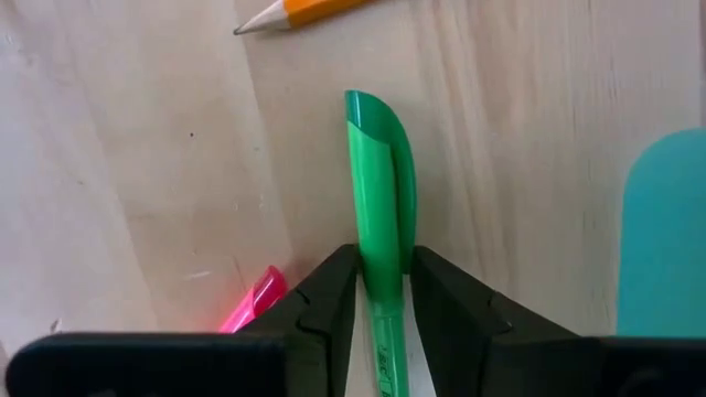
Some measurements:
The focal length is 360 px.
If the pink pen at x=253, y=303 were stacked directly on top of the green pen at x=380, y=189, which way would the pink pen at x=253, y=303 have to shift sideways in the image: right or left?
right

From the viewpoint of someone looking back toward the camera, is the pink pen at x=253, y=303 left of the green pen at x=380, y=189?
no

